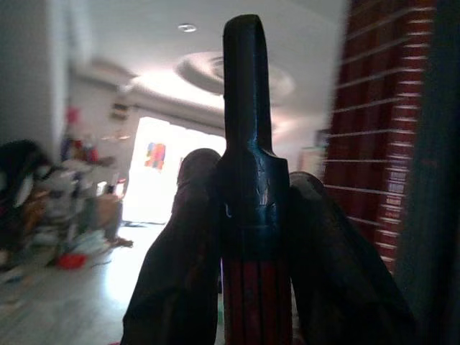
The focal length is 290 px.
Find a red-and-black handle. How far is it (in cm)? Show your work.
Position in the image: (253, 176)
Edge pixels: (218, 181), (288, 179)
Size in the image = √((288 − 218)² + (181 − 179)²) = 70 px
Physical size ≈ 2.0 cm
Distance from the camera = focal length × physical size / size in the image = 290 × 2.0 / 70 = 8.3 cm
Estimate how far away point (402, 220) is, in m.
0.454
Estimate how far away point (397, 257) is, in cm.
44.5
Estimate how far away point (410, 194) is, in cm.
45.7
